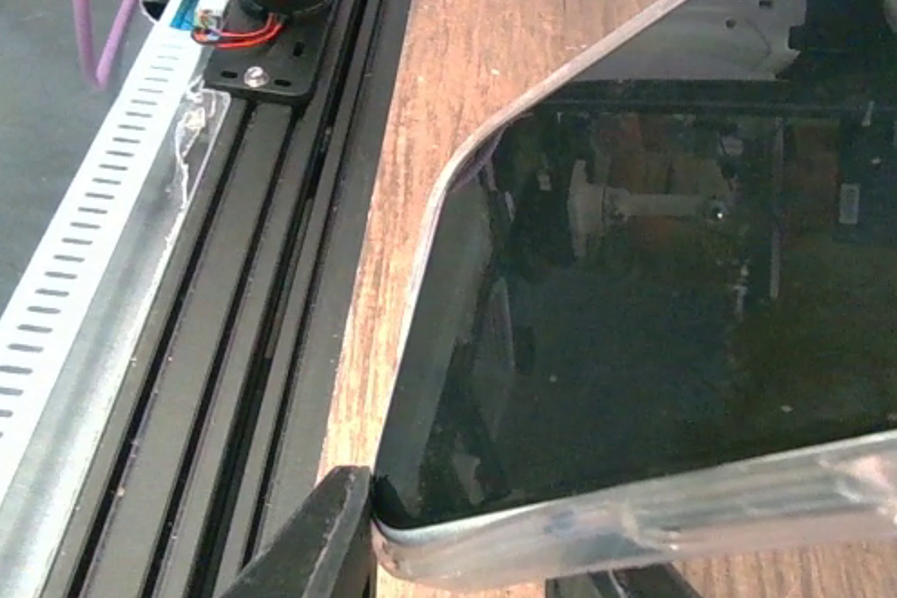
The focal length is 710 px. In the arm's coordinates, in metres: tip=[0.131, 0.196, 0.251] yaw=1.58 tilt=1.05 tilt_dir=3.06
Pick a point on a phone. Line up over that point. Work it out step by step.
Phone: pixel (745, 332)
Where the gripper would land: (463, 512)
Offset right in the picture ≈ 0.016 m
Offset up in the picture ≈ 0.003 m
Picture right, in the arm's axes = (cos(yaw), sin(yaw)) = (cos(1.58), sin(1.58)) = (-0.009, 1.000)
Picture up, in the arm's axes = (-sin(yaw), cos(yaw)) = (-1.000, -0.009)
Move = offset right · picture right + offset up · picture up = 0.016 · (-0.009, 1.000) + 0.003 · (-1.000, -0.009) = (-0.003, 0.016) m
New position = tip + move = (0.131, 0.196) + (-0.003, 0.016) = (0.128, 0.212) m
Distance to move = √((-0.003)² + 0.016²) = 0.016 m
Lined up before moving (within 0.02 m)? 0.016 < 0.02, so yes
